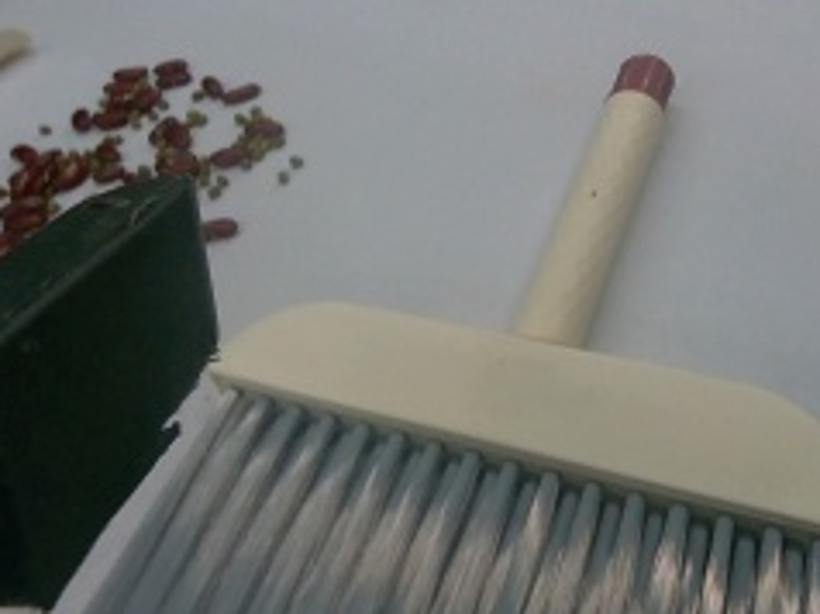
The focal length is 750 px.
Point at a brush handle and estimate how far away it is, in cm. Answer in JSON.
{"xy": [552, 319], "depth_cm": 20.9}
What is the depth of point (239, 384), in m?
0.204
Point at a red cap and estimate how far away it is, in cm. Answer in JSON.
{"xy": [649, 77], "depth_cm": 27.9}
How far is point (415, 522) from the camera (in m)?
0.176
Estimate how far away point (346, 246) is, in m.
0.253
